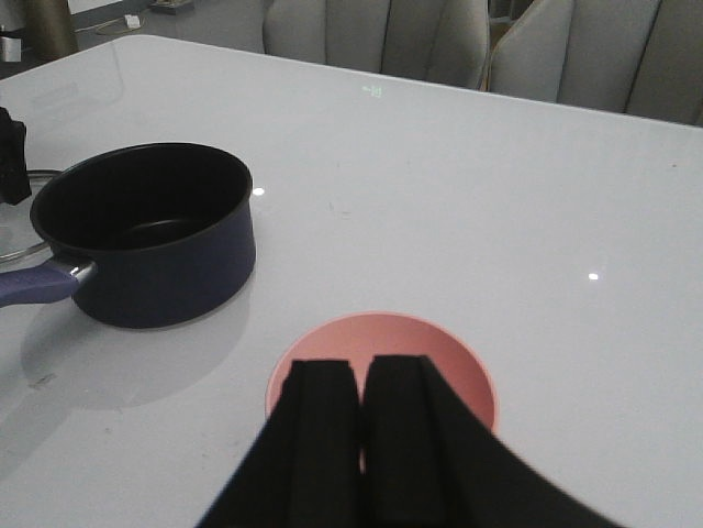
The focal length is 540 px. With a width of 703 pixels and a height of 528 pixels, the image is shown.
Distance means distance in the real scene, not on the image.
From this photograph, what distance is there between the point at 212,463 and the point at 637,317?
13.74 inches

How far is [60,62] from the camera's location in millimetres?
972

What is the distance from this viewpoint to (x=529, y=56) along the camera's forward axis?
3.263 ft

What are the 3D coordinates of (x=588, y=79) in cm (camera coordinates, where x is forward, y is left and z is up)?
(101.4, -44.5, 31.8)

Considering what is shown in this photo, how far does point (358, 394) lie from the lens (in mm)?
103

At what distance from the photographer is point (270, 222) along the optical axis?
559 mm

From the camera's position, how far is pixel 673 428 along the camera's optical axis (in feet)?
1.194

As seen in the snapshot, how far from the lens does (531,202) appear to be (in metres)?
0.591

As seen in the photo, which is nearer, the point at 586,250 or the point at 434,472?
the point at 434,472

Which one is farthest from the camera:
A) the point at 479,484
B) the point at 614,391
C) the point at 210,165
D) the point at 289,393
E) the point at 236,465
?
the point at 210,165

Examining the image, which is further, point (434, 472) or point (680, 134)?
point (680, 134)

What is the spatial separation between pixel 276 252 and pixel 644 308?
1.071 feet

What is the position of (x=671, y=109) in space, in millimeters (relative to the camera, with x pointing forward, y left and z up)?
(962, -569, 250)

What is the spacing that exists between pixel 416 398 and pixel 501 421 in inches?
11.62

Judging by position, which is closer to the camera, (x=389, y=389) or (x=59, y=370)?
(x=389, y=389)

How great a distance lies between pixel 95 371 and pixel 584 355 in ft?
1.207

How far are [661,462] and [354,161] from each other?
0.450 m

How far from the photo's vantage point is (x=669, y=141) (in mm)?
706

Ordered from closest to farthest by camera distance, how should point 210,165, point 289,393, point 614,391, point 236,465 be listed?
point 289,393, point 236,465, point 614,391, point 210,165

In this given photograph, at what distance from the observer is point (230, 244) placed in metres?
0.428

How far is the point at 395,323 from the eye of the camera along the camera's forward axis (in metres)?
0.379

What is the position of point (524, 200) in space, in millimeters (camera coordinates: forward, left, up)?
(595, -193, 55)

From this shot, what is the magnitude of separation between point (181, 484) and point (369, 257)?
10.07 inches
